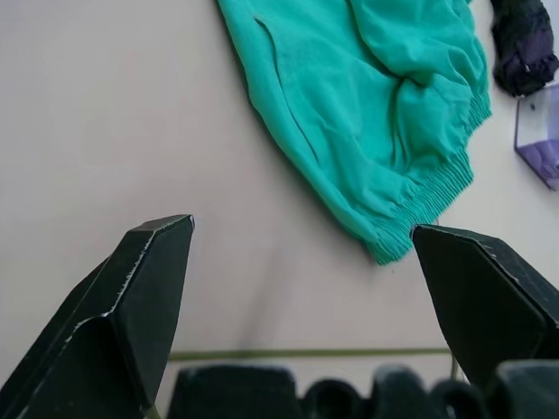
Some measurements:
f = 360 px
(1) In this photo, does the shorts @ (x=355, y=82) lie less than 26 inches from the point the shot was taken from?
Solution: yes
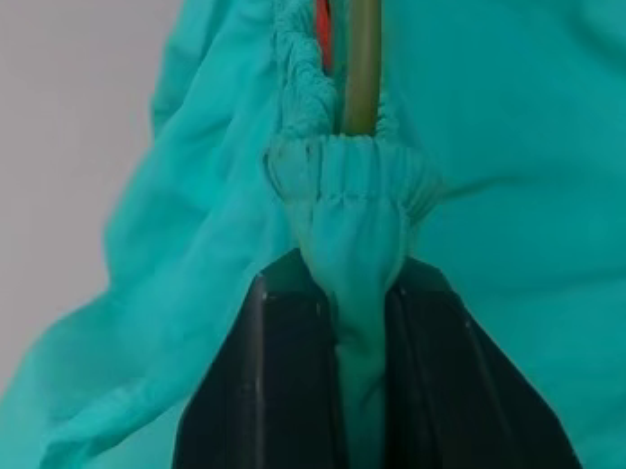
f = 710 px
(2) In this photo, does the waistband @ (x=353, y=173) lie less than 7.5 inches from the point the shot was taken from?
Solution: yes
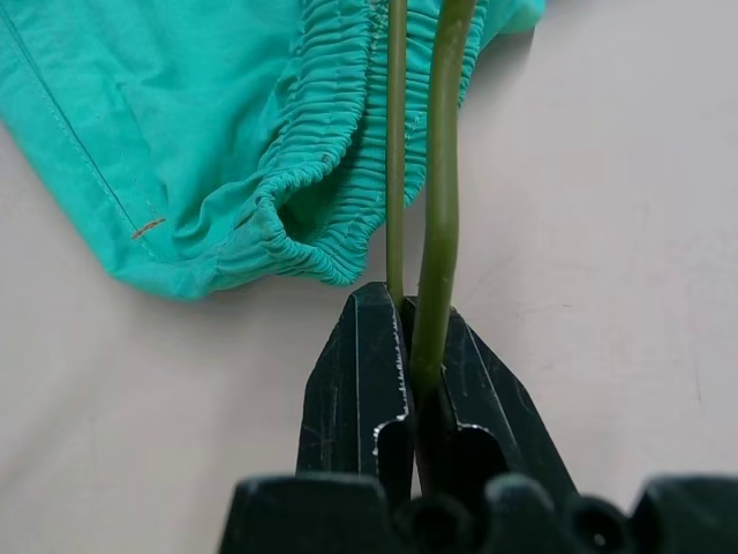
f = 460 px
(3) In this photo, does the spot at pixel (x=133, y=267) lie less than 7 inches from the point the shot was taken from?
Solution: yes
